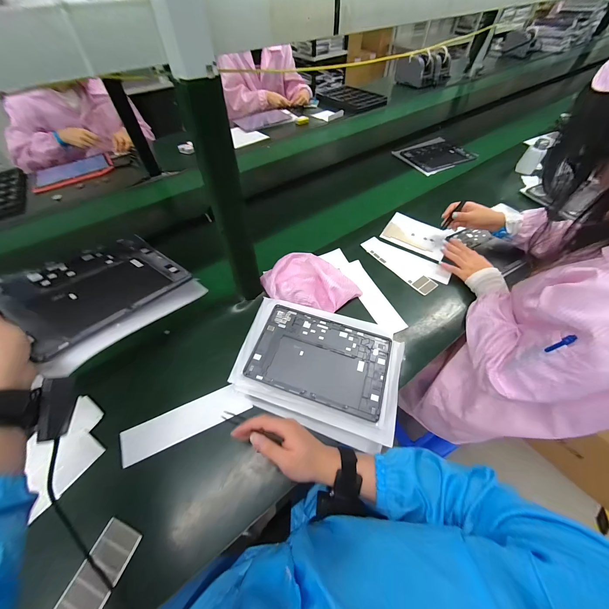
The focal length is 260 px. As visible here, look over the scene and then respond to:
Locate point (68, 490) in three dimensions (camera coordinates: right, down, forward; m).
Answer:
(-0.365, 0.288, 0.403)

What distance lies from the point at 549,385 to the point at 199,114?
633 millimetres

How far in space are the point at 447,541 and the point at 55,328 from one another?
52.6 centimetres

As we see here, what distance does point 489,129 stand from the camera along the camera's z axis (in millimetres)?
1146

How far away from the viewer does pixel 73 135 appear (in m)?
1.020

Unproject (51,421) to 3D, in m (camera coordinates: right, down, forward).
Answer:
(-0.289, 0.133, 0.297)

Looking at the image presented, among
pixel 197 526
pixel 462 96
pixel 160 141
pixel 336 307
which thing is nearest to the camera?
pixel 197 526

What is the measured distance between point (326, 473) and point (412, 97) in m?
2.092

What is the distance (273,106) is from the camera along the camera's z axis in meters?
1.418

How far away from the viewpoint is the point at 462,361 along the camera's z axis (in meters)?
0.632

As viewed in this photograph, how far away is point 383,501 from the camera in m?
0.350

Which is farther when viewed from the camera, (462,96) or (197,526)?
(462,96)

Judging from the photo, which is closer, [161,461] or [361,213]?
[161,461]

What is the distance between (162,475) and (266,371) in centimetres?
23.2

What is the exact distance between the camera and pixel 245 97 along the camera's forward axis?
1403 millimetres

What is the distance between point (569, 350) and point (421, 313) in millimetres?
256

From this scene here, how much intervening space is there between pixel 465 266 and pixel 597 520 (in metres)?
1.139

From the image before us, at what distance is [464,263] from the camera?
0.634 m

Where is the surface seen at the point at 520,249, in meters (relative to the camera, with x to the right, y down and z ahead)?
(0.567, -0.145, 0.685)

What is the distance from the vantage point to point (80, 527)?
369 mm

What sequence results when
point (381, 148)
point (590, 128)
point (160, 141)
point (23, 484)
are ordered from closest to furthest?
point (23, 484)
point (590, 128)
point (381, 148)
point (160, 141)

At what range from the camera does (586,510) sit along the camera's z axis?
95.5 centimetres

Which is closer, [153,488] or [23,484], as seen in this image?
[23,484]
